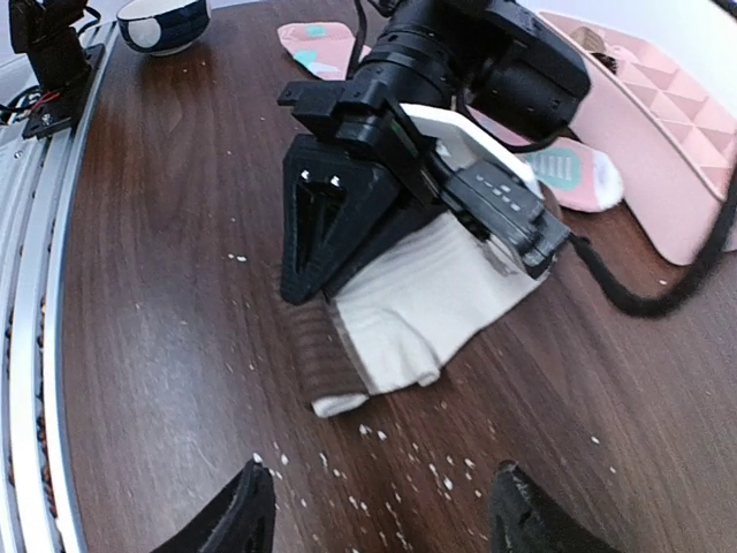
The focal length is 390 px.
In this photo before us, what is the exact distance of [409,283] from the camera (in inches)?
8.81

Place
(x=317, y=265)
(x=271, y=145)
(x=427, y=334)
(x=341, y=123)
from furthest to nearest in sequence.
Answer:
(x=271, y=145) > (x=427, y=334) > (x=317, y=265) > (x=341, y=123)

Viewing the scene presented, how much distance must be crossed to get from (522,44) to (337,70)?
20.9 cm

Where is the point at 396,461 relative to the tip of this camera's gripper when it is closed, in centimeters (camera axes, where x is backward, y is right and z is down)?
(-7.9, 0.9, 3.4)

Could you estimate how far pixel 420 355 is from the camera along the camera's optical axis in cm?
19.9

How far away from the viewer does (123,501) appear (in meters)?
0.142

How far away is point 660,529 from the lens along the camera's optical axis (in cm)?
15.0

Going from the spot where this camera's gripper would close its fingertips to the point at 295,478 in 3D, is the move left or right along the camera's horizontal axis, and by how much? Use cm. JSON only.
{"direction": "left", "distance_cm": 3.8}

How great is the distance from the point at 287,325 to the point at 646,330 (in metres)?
0.236

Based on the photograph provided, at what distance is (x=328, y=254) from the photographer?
18.3cm

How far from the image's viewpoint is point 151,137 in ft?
0.922

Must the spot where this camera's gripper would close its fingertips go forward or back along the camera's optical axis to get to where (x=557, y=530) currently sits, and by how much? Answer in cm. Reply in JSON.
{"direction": "back", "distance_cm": 3.6}

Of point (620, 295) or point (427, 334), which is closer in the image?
point (427, 334)

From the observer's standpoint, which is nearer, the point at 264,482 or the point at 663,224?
the point at 264,482

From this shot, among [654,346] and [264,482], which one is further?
[654,346]

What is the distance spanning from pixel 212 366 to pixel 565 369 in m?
0.196

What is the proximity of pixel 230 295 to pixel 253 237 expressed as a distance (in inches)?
1.65

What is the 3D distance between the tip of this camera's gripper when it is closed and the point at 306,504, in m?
0.088

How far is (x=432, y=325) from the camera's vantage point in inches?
8.27

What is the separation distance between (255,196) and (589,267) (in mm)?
236

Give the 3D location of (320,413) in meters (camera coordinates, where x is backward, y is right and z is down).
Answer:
(-0.166, -0.024, 0.062)

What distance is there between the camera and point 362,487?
0.163 metres

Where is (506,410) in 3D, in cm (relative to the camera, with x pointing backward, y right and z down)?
(-18.8, 6.9, 7.2)

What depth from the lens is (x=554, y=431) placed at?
183 mm

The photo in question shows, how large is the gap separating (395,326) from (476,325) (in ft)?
0.151

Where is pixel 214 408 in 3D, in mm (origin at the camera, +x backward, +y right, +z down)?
(-176, -79, 67)

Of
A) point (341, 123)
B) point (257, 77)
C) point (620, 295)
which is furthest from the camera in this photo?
point (257, 77)
